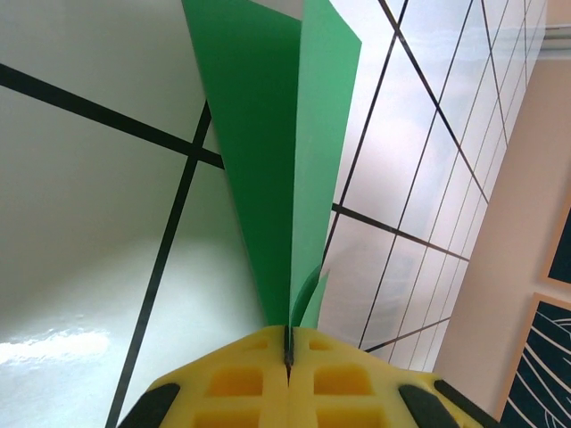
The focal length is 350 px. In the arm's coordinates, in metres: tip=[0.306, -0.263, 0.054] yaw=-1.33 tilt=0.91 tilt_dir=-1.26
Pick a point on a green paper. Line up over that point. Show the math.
Green paper: at (330, 44)
Where the gripper would land: (185, 285)
Error right in the picture ≈ 0.075 m
Error up in the picture ≈ 0.076 m
Picture right, in the arm's axes = (cos(yaw), sin(yaw)) = (cos(-1.33), sin(-1.33)) = (0.238, -0.971)
Picture up, in the arm's axes = (-sin(yaw), cos(yaw)) = (0.971, 0.238)
Move = error right · picture right + error up · picture up = 0.075 · (0.238, -0.971) + 0.076 · (0.971, 0.238) = (0.092, -0.055) m
New position = tip + move = (0.306, -0.263) + (0.092, -0.055) = (0.398, -0.318) m
Distance to move = √(0.092² + (-0.055)²) = 0.107 m
Lined up to begin with (within 0.02 m)? 0.107 ≥ 0.02, so no
